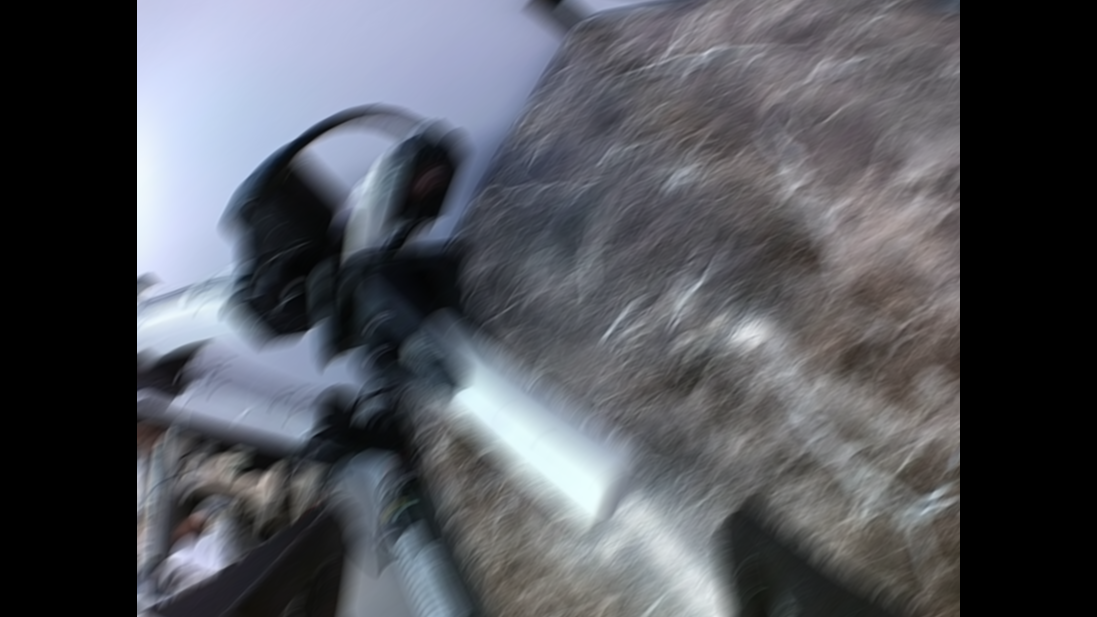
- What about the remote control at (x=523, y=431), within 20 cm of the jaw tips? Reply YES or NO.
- YES
